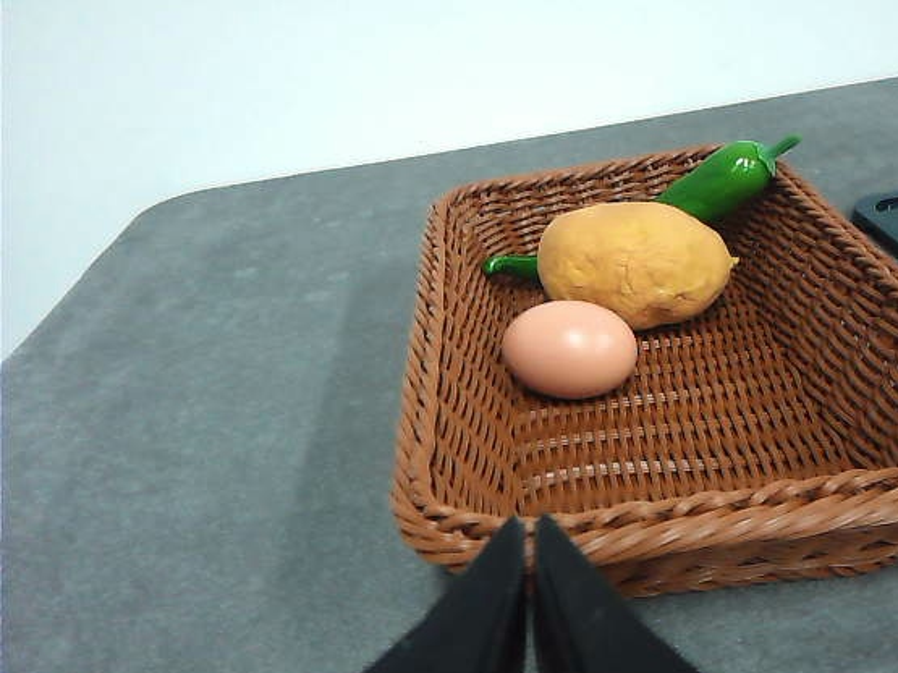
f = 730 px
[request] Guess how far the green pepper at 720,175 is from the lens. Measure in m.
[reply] About 0.381 m
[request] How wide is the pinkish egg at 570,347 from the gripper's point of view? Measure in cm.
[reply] About 5.8 cm
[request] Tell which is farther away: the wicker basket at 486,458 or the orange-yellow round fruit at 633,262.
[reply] The orange-yellow round fruit
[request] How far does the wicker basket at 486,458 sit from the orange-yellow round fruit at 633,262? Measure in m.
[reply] About 0.117 m
